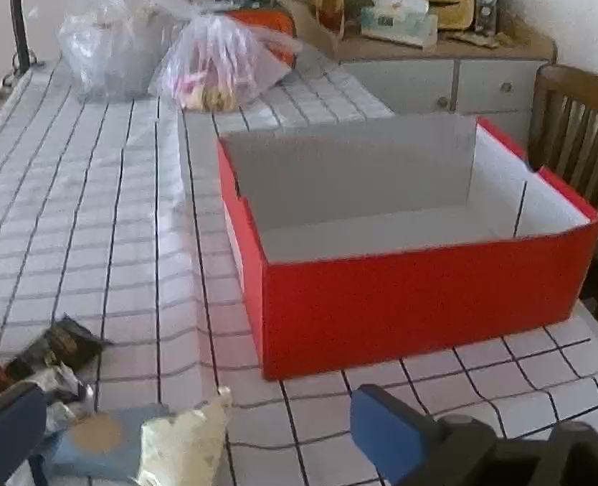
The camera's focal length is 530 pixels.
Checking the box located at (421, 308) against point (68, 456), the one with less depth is point (68, 456).
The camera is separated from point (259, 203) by 52.7 cm.
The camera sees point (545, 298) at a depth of 40.1 cm.
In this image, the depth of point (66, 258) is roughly 50.2 cm.
